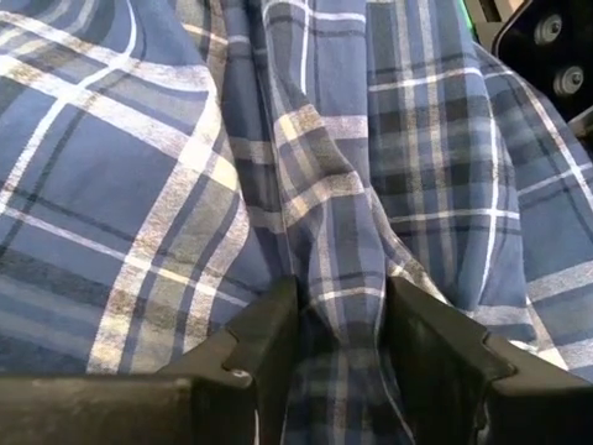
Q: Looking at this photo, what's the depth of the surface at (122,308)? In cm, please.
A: 9.1
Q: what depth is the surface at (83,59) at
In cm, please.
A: 9.9
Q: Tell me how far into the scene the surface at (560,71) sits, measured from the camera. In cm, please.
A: 11.9
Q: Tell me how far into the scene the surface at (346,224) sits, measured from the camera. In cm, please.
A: 9.6
